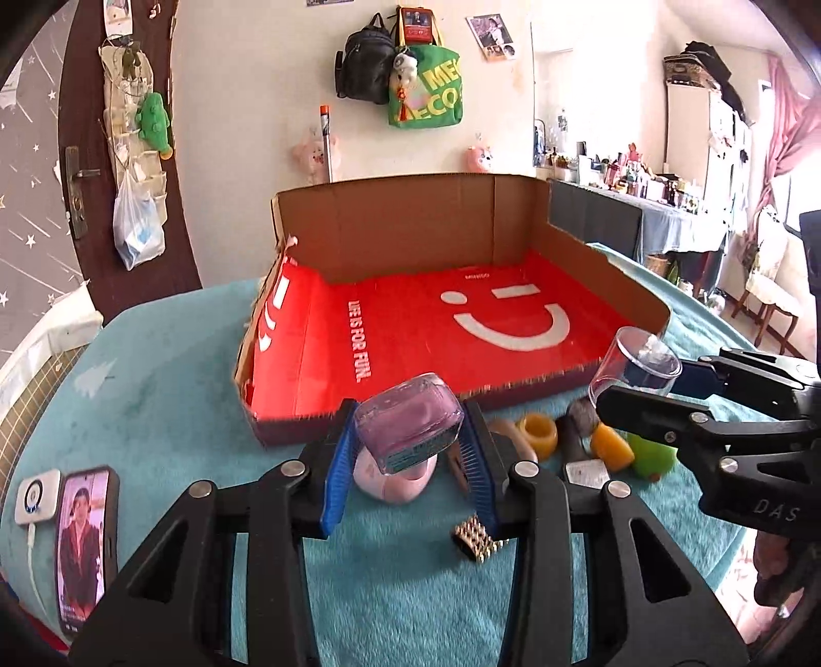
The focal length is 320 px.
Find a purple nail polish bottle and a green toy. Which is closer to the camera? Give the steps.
Purple nail polish bottle: pixel (409, 422), depth ~ 9.8 cm
Green toy: pixel (654, 462), depth ~ 15.2 cm
Comparison: 9.8 < 15.2
Answer: purple nail polish bottle
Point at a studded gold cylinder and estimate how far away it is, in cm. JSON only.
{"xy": [468, 535], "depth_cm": 13.6}
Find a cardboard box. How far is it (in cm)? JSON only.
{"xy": [374, 237], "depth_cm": 39.9}
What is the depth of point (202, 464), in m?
0.186
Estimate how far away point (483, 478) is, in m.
0.079
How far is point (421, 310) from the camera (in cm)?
35.6
